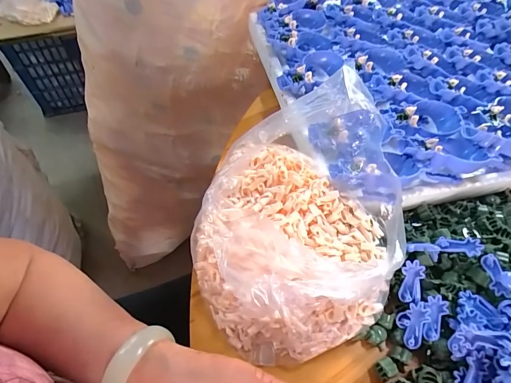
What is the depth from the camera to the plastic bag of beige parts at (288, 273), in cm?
31.0
